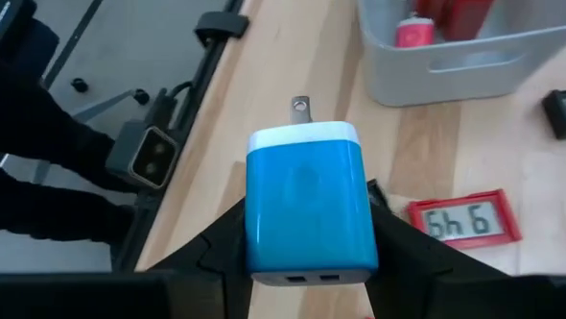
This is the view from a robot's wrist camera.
1. I want to know how far the spot at (540, 266) is from the camera.
208mm
2. I want to know how far the spot at (66, 264) is from the camera.
1155mm
3. I want to know how far the spot at (34, 229) is from the camera.
826mm
4. I want to know how far the spot at (217, 93) is from the camera.
314mm
5. I want to know how far the spot at (236, 81) is from the camera.
315mm
6. I want to know how far the spot at (432, 221) is from the camera.
220mm
7. Between the spot at (236, 81) and the spot at (432, 221), what's the distance?
217mm
8. How far away does the spot at (9, 248) sit from the point where this was shot?
1238mm
